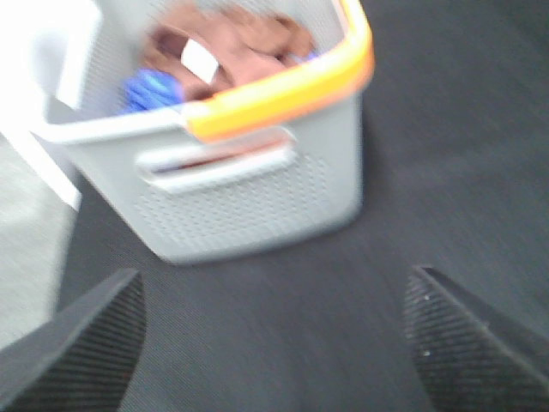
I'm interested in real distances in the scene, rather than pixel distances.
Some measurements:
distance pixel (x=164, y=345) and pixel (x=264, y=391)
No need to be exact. ~4 inches
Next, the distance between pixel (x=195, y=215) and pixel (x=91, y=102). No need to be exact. ~6 inches
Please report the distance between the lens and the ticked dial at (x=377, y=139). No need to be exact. I don't see any ticked dial in this image.
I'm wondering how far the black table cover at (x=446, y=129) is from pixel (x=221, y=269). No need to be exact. ~12 inches
